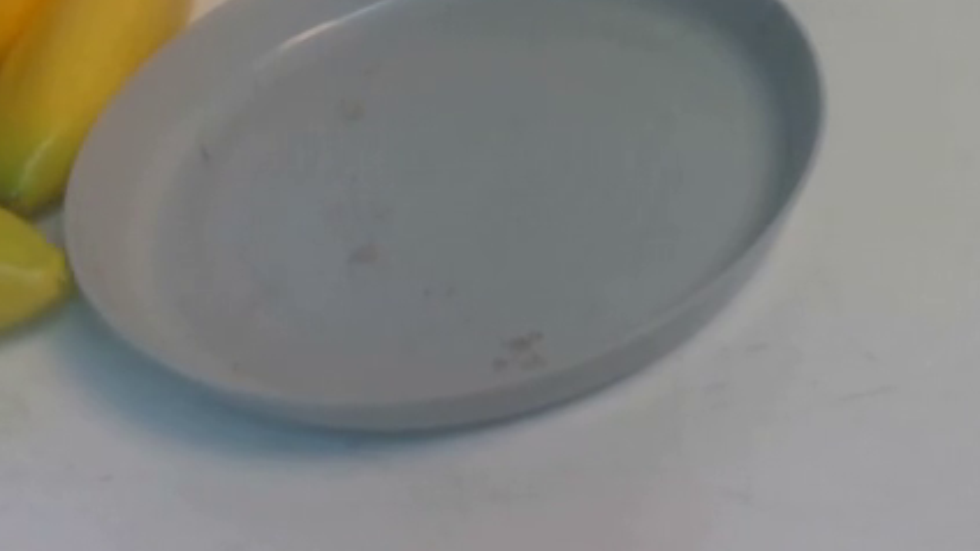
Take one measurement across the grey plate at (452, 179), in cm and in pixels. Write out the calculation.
Real size ~ 18.8 cm
Opposite edges: (74, 273), (820, 86)
Size in the image = sqrt((820 - 74)**2 + (273 - 86)**2) = 769 px
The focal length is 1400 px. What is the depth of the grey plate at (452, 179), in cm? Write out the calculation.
Depth = focal length * real size / size in the image = 1400 * 18.8 / 769 = 34.2 cm
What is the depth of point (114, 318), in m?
0.325
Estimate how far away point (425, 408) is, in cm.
29.2
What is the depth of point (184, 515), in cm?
29.2
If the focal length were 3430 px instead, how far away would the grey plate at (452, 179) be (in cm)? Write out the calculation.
Depth = focal length * real size / size in the image = 3430 * 18.8 / 769 = 83.9 cm
